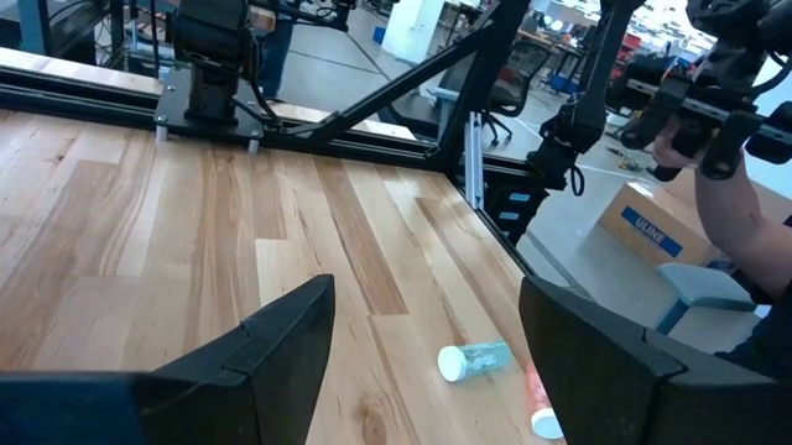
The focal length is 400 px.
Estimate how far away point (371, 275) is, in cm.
40.7
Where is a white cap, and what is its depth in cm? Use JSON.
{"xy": [452, 364], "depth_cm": 32.2}
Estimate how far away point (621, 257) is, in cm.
292.4
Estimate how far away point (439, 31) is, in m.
5.02
